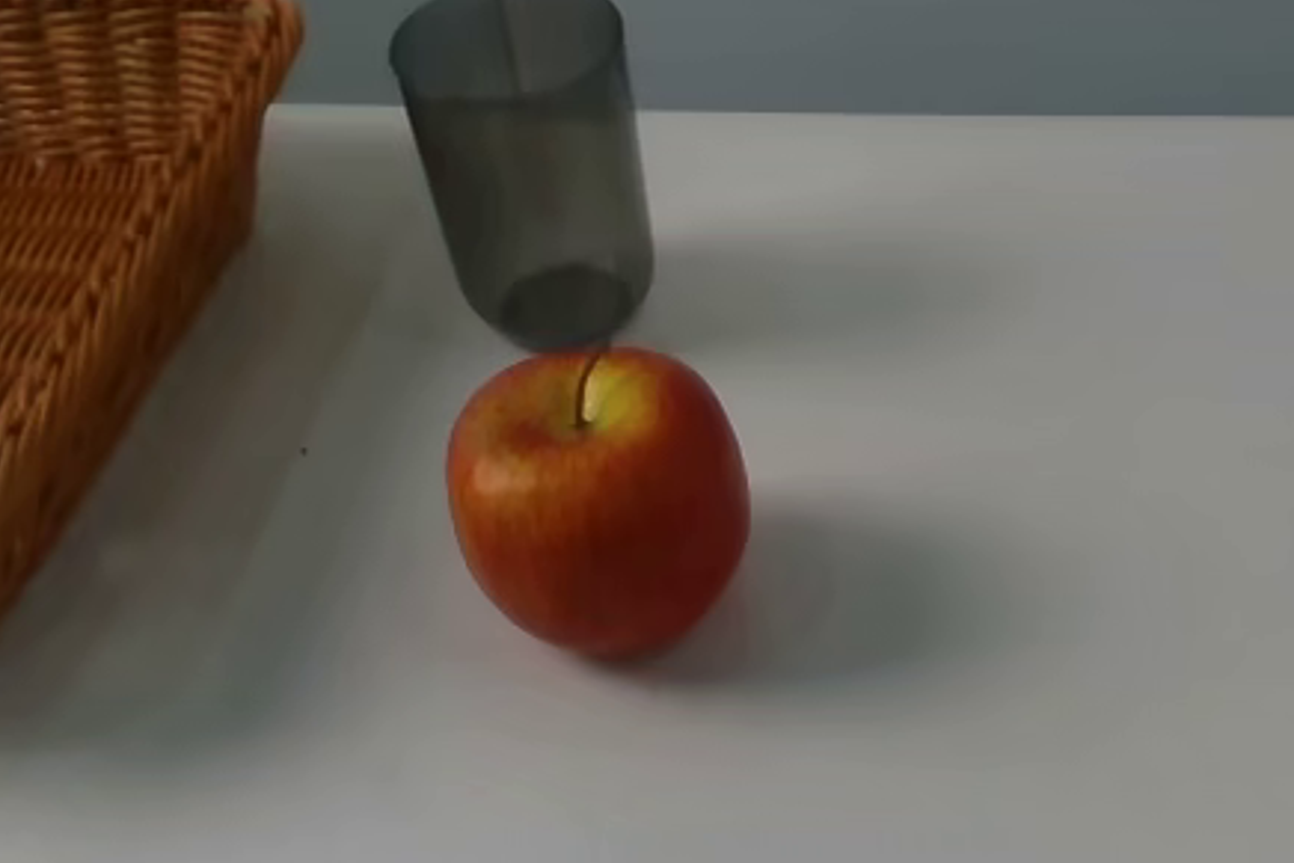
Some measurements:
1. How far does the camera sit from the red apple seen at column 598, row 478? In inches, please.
17.7 in from the camera.
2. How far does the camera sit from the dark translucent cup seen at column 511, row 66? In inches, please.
22.0 in from the camera.
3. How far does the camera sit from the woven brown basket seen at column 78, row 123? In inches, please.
25.2 in from the camera.
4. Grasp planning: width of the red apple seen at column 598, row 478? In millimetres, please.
About 77 mm across.
